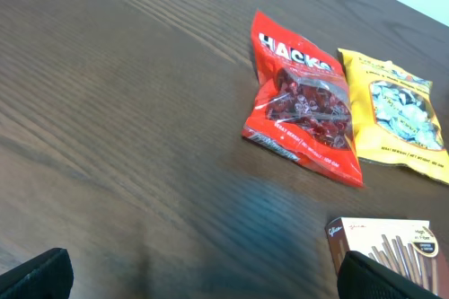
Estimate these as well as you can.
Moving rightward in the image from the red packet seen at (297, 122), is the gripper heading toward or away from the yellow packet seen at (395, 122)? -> toward
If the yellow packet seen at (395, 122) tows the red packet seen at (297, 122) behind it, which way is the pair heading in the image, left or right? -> right
